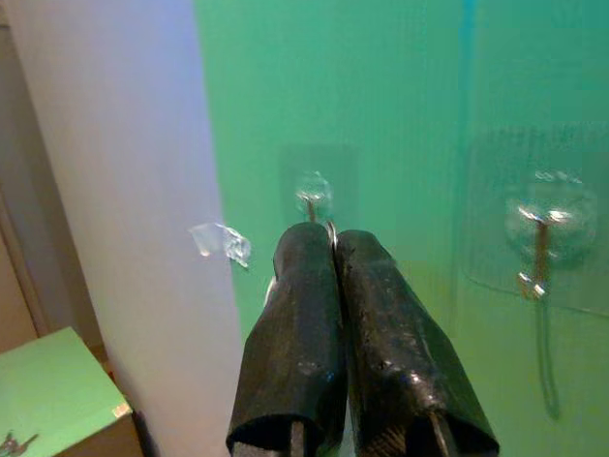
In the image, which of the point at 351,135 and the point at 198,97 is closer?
the point at 351,135

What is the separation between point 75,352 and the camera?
0.89m

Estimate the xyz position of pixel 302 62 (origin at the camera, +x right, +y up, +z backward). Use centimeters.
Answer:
(-0.1, 7.5, -17.7)

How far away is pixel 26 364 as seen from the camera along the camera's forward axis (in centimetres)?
87.2

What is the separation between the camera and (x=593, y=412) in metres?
0.13

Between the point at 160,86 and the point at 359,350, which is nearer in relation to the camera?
the point at 359,350

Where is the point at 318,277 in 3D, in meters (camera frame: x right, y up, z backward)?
(0.002, -0.009, -0.072)

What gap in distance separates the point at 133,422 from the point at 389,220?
2.485ft

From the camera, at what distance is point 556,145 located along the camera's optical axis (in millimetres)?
112

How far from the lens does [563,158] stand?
11.2 cm

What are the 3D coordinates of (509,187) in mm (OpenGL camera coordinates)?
(66, 13, -126)

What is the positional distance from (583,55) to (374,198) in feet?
0.28

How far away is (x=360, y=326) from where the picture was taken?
0.07 meters

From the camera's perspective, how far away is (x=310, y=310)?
64mm

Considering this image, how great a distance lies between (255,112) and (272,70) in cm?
2.8

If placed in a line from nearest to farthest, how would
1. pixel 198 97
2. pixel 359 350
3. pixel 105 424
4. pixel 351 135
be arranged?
pixel 359 350 → pixel 351 135 → pixel 198 97 → pixel 105 424

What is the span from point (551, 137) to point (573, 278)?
0.04 m

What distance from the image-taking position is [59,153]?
2.502 ft

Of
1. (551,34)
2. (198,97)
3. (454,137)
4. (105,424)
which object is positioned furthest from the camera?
(105,424)

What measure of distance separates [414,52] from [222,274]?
222 mm

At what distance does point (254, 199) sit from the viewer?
23.9 cm

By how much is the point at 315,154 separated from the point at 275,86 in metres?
0.04

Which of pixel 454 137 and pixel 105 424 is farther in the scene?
pixel 105 424
